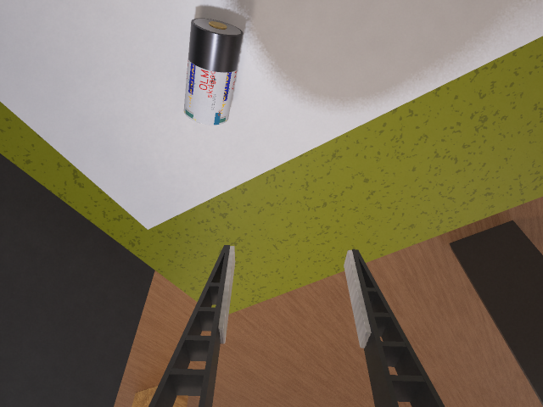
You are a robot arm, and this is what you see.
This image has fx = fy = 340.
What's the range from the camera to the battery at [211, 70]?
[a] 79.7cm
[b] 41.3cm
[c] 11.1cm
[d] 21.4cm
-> [d]
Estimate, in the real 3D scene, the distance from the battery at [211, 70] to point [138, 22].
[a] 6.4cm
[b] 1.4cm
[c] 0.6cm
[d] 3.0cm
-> [a]
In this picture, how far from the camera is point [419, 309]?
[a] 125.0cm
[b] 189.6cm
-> [b]
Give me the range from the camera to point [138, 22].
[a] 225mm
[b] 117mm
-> [a]
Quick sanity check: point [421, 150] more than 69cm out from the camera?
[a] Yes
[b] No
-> [b]
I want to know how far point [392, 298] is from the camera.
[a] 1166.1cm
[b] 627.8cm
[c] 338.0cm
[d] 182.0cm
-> [d]
